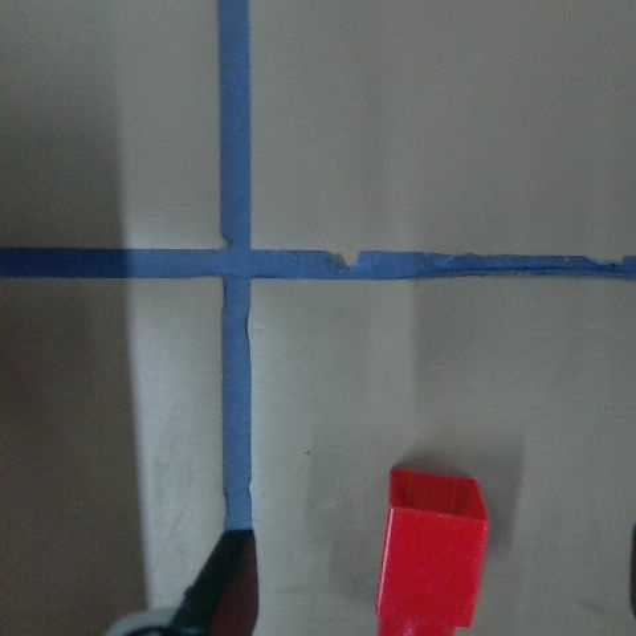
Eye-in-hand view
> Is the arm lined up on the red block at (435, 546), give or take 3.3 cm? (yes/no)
Yes.
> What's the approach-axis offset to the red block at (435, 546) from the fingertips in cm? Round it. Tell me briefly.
About 3 cm, forward only.
